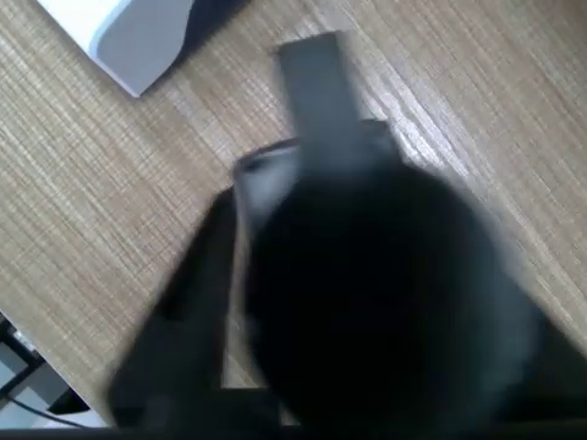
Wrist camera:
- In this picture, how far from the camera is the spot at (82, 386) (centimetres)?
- 18.0 centimetres, roughly.
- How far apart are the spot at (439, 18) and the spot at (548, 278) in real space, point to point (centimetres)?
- 12.2 centimetres
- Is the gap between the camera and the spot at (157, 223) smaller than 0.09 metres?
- no
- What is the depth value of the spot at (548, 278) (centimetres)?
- Close to 17.6 centimetres.
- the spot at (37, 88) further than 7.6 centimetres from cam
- yes
